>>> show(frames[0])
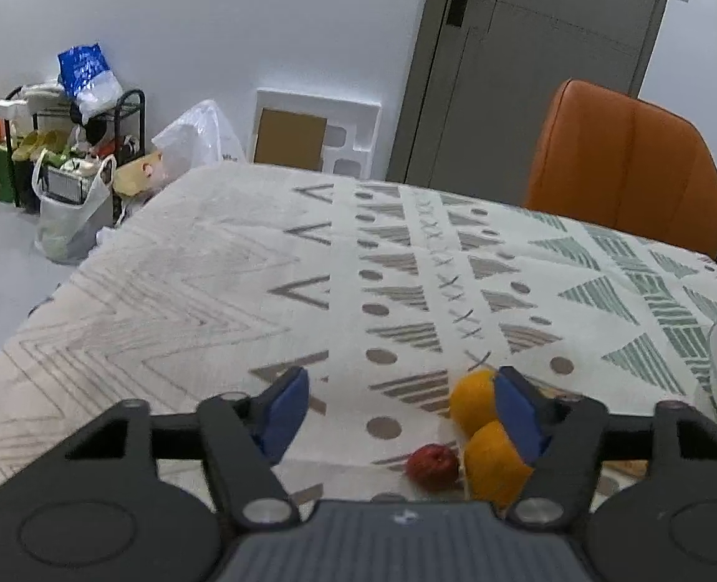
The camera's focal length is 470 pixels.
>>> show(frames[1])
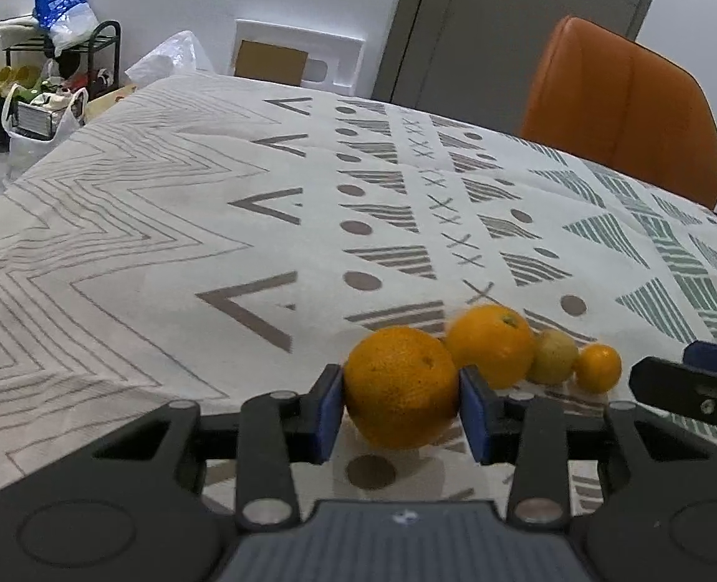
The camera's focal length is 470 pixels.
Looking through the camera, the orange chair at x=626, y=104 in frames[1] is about 684 mm away.
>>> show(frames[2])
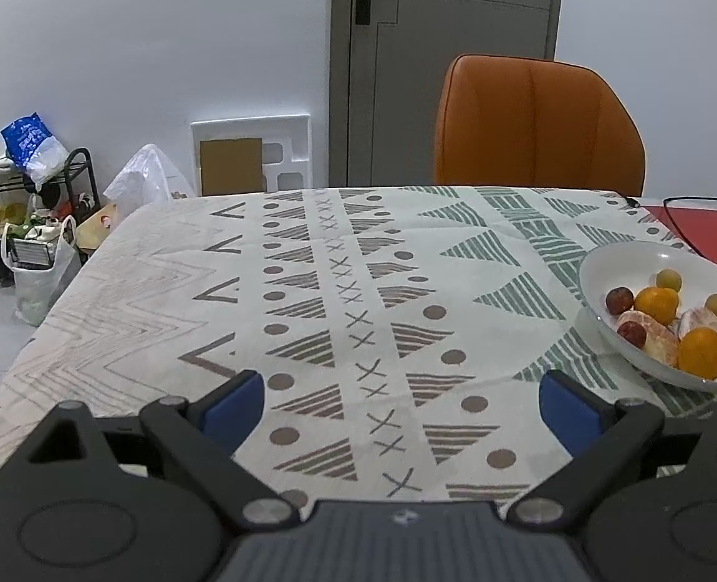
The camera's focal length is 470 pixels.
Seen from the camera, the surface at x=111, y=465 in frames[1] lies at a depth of 68 mm.
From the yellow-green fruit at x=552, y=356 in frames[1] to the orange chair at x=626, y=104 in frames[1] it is 717 mm.
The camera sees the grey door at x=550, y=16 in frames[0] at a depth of 1355 mm.
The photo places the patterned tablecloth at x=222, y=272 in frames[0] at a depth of 332 mm.
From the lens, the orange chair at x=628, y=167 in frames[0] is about 750 mm away.
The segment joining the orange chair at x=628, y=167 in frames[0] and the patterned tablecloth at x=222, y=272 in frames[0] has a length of 770 mm.
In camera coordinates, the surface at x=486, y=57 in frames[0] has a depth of 1469 mm.
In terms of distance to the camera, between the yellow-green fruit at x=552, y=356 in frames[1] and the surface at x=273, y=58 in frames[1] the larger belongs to the surface at x=273, y=58 in frames[1].
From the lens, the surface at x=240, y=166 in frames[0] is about 496 mm away.
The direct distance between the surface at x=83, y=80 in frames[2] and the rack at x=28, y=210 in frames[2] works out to 574 mm.
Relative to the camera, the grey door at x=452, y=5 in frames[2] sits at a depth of 1476 mm.
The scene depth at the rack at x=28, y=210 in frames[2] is 1556 mm.
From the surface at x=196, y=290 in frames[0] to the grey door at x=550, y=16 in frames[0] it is 1642 mm.
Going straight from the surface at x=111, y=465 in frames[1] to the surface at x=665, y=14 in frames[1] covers 1872 mm.
